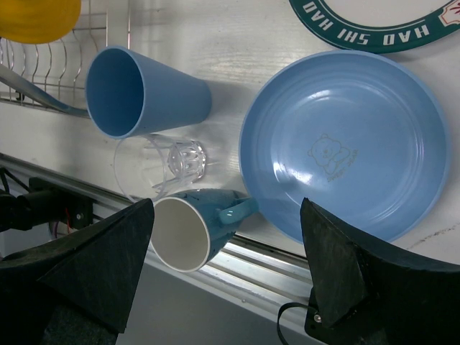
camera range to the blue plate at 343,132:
29.1 centimeters
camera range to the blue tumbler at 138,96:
33.2 centimeters
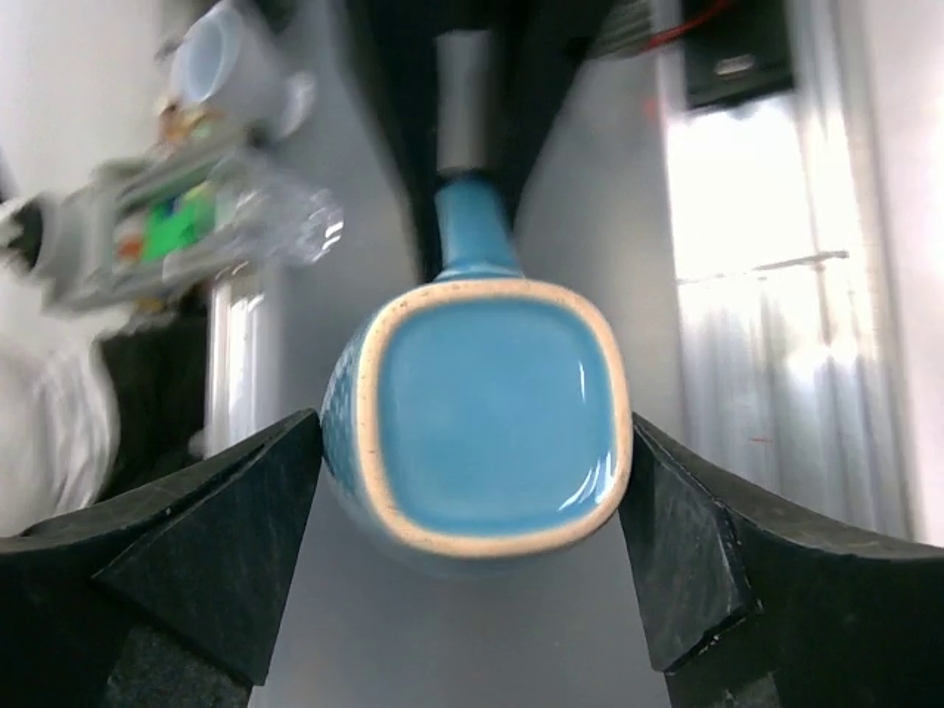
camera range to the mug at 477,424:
10.4 centimeters
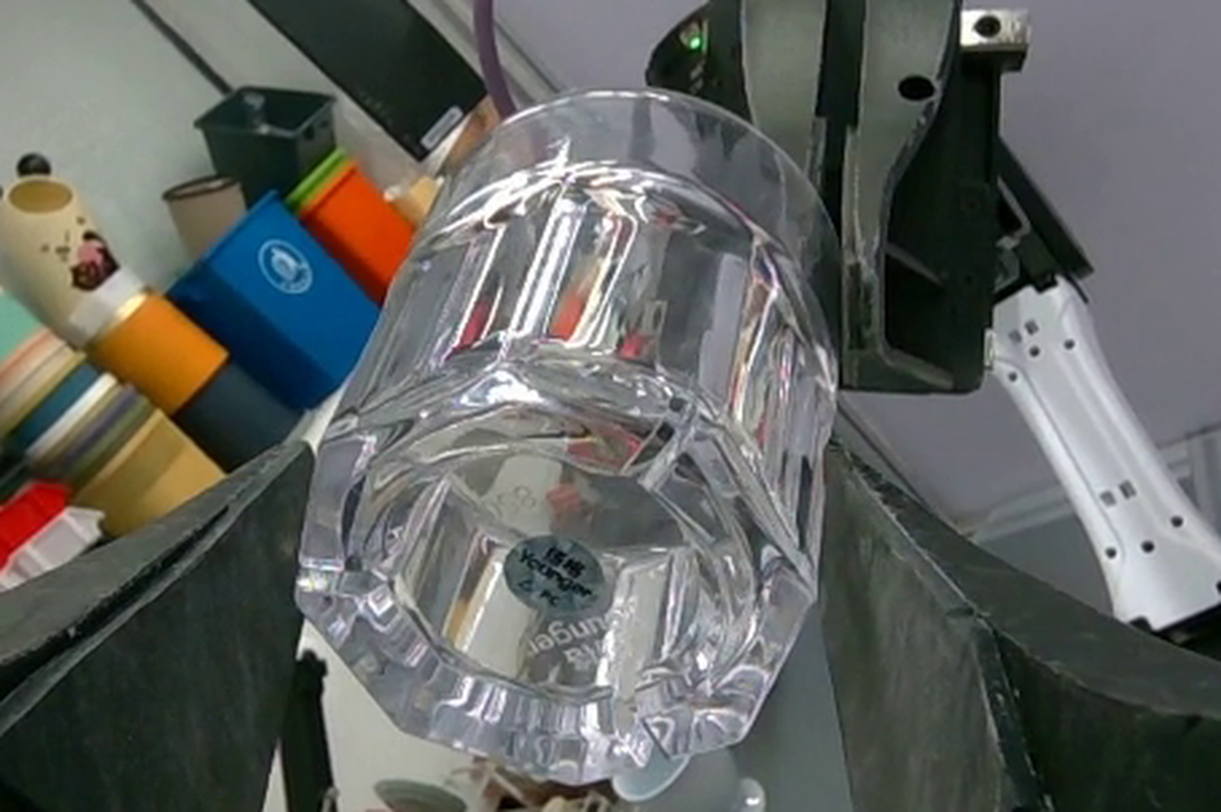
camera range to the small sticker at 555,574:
14.0 centimeters
